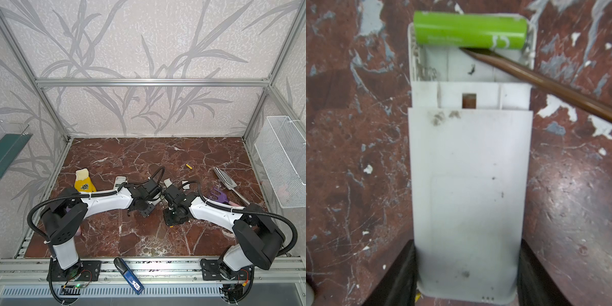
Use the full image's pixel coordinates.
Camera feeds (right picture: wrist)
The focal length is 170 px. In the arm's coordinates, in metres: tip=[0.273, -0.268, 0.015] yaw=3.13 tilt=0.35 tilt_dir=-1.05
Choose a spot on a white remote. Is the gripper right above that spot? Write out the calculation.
White remote: pixel (469, 185)
Going straight down, the gripper lands at: (467, 251)
Error right in the picture ~ 0.004 m
Error up in the picture ~ 0.041 m
Picture right, in the arm's axes = (cos(yaw), sin(yaw)) = (cos(3.13), sin(3.13)) = (-1.000, 0.012)
Picture up, in the arm's axes = (-sin(yaw), cos(yaw)) = (-0.012, -1.000)
Move = error right * picture right + error up * picture up = 0.004 * (-1.000, 0.012) + 0.041 * (-0.012, -1.000) = (-0.004, -0.041) m
Target = tip + move = (0.273, -0.268) + (-0.004, -0.041) = (0.269, -0.309) m
Length of the move = sqrt((-0.004)**2 + (-0.041)**2) = 0.041 m
Lined up (within 0.02 m)? 0.041 >= 0.02, so no
